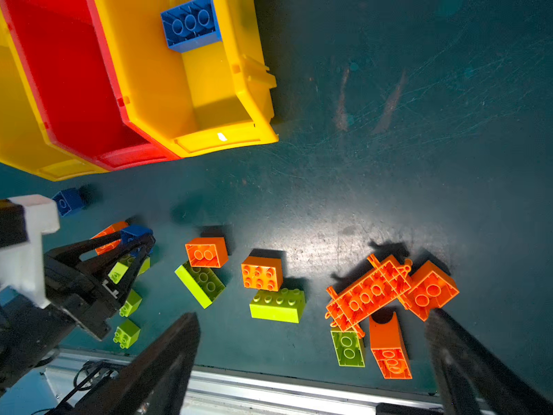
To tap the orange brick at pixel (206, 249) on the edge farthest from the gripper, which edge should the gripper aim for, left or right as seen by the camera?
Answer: left
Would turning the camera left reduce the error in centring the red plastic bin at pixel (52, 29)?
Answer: yes
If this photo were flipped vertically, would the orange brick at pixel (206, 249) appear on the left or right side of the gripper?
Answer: left
